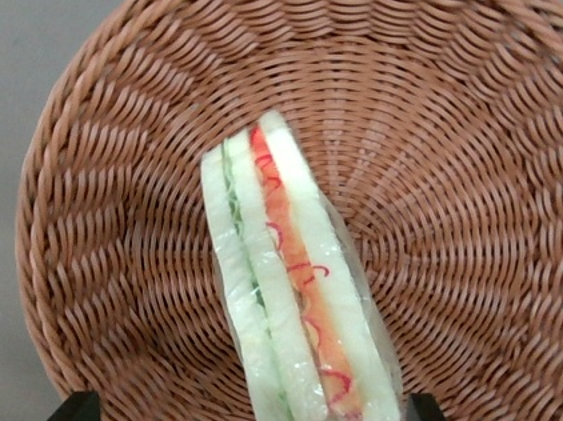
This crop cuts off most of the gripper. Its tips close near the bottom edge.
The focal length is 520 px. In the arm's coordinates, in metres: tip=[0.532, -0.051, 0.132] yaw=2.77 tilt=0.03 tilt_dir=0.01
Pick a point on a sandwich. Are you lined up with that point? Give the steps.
Sandwich: pixel (294, 296)
Going straight down, the gripper lands at: (263, 370)
Offset right in the image ≈ 0.010 m
Offset up in the image ≈ 0.023 m
Image right, in the arm's axes = (cos(yaw), sin(yaw)) = (cos(2.77), sin(2.77)) = (-0.932, 0.363)
Image up, in the arm's axes = (-sin(yaw), cos(yaw)) = (-0.363, -0.932)
Move = offset right · image right + offset up · image up = 0.010 · (-0.932, 0.363) + 0.023 · (-0.363, -0.932) = (-0.018, -0.018) m
Target = tip + move = (0.532, -0.051) + (-0.018, -0.018) = (0.514, -0.069) m
Length of the move = √((-0.018)² + (-0.018)²) = 0.025 m
Lined up (within 0.02 m)? 0.025 ≥ 0.02, so no
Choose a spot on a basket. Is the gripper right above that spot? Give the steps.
Basket: pixel (507, 175)
Going straight down, the gripper lands at: (263, 370)
Offset right in the image ≈ 0.119 m
Offset up in the image ≈ 0.064 m
Image right, in the arm's axes = (cos(yaw), sin(yaw)) = (cos(2.77), sin(2.77)) = (-0.932, 0.363)
Image up, in the arm's axes = (-sin(yaw), cos(yaw)) = (-0.363, -0.932)
Move = offset right · image right + offset up · image up = 0.119 · (-0.932, 0.363) + 0.064 · (-0.363, -0.932) = (-0.134, -0.016) m
Target = tip + move = (0.532, -0.051) + (-0.134, -0.016) = (0.398, -0.067) m
Length of the move = √((-0.134)² + (-0.016)²) = 0.135 m
Lined up (within 0.02 m)? 0.135 ≥ 0.02, so no
